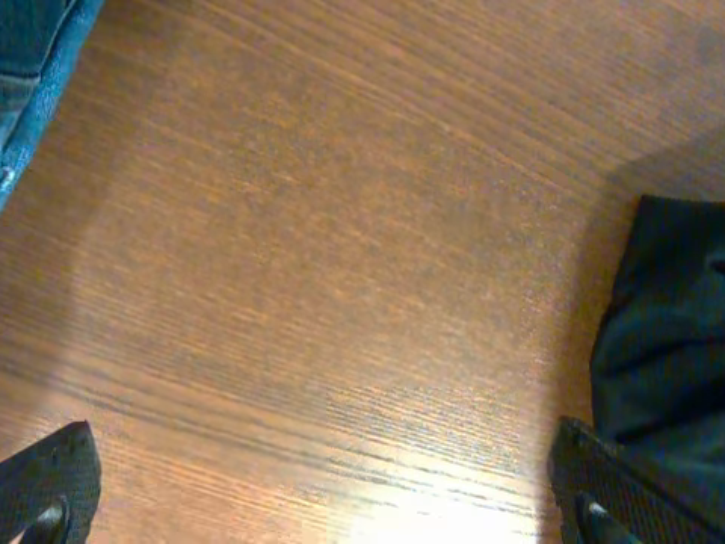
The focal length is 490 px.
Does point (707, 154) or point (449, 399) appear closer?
point (449, 399)

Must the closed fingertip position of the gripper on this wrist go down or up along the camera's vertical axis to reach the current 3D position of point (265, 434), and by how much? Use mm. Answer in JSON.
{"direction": "down", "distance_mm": 39}

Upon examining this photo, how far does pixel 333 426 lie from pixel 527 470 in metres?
0.102

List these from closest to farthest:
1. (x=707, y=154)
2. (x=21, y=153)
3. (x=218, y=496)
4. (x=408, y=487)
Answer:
(x=21, y=153), (x=218, y=496), (x=408, y=487), (x=707, y=154)

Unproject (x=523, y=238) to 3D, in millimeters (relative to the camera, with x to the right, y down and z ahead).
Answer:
(76, -16, 239)

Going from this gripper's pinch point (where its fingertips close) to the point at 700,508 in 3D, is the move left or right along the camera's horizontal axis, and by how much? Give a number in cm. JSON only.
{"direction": "right", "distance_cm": 5.0}

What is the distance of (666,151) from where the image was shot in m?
0.254

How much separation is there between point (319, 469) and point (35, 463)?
0.166m

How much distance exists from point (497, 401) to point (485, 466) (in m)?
0.033

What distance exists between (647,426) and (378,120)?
0.201 metres

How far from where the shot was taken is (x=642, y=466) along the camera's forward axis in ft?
0.246

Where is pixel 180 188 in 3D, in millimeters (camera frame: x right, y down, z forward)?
(-77, -35, 202)

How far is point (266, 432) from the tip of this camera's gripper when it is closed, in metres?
0.133

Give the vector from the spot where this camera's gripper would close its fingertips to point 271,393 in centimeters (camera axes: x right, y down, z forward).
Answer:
(-3.3, 2.0, 12.2)

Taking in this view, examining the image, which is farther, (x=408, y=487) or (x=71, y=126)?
(x=408, y=487)

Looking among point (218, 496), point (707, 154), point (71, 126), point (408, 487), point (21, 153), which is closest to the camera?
point (21, 153)

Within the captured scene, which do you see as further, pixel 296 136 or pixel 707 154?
pixel 707 154

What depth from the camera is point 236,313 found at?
0.211 metres

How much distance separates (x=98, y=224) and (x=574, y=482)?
19.0cm

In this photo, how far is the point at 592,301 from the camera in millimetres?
250

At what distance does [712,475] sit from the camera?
0.253 meters

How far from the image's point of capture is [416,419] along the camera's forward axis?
23.3cm

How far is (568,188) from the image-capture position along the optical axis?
0.243 m

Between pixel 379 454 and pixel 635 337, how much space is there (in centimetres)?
13.8

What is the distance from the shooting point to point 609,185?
0.248 meters

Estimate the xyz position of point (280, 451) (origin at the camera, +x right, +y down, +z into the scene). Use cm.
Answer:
(-3.8, 8.1, 21.9)

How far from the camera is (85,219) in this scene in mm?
194
